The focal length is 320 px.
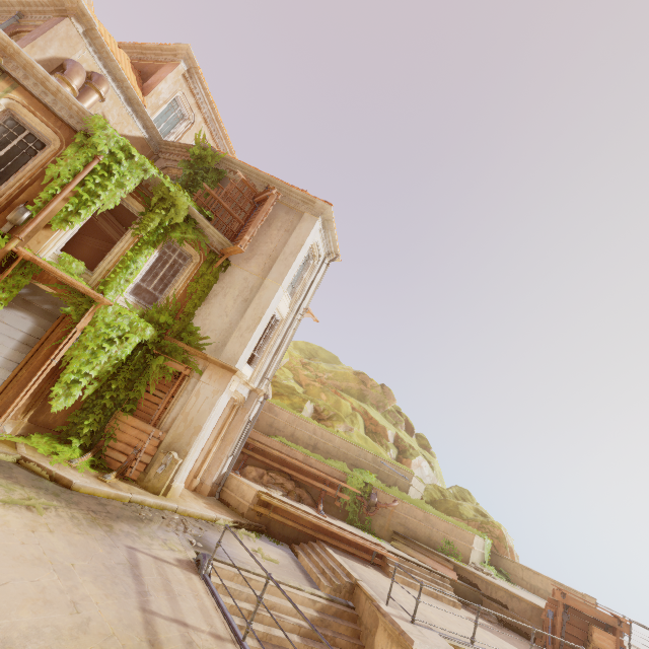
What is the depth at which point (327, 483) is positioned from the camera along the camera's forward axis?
1550 centimetres

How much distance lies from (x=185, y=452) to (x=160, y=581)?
5082 mm

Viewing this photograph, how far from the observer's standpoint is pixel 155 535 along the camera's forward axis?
25.2 feet

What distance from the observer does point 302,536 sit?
40.7 ft

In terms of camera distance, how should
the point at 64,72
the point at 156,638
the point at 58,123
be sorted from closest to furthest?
1. the point at 156,638
2. the point at 58,123
3. the point at 64,72

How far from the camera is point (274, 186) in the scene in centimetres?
1345

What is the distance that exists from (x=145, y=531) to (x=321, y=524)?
21.1 feet

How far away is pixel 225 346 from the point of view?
12.4m

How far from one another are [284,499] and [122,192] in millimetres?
12881

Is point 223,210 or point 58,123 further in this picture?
point 223,210

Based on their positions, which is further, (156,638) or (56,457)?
(56,457)

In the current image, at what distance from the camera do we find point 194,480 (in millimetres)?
12586

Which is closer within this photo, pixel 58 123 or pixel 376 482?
pixel 58 123

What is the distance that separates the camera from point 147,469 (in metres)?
10.4

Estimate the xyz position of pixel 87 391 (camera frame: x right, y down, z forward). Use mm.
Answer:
(-7474, 2128, 10242)

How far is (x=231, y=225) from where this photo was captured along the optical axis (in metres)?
13.7

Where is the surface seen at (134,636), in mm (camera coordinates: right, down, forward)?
(-2568, 4212, 4383)

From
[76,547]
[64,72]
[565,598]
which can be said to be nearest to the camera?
[76,547]

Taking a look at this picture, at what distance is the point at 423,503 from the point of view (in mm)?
18469

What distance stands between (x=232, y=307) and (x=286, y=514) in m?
8.28

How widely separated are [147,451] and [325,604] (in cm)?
695

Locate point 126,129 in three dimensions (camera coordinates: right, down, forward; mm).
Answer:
(-8706, -8572, 14250)

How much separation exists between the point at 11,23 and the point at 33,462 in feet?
52.0
